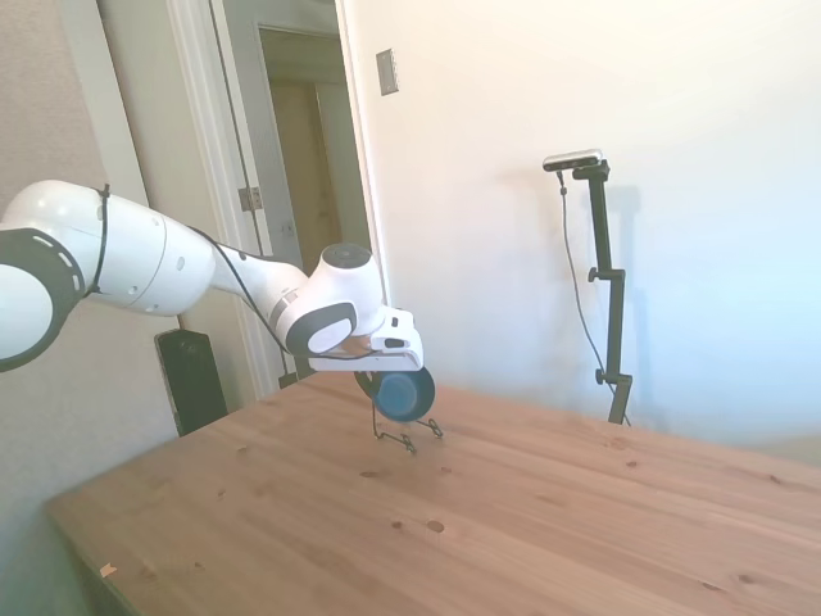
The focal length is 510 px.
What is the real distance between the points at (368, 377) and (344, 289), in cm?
25.1
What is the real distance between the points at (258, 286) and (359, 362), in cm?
22.4
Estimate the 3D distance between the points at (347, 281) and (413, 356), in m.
0.201
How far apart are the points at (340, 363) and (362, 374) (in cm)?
5.0
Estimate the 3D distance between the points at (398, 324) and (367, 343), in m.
0.061
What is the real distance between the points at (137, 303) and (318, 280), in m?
0.242
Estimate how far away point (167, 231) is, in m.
0.517
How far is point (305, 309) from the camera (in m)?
0.689
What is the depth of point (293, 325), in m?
0.684
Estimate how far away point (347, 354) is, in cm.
85.9
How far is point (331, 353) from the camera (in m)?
0.858
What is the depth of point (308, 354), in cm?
71.4
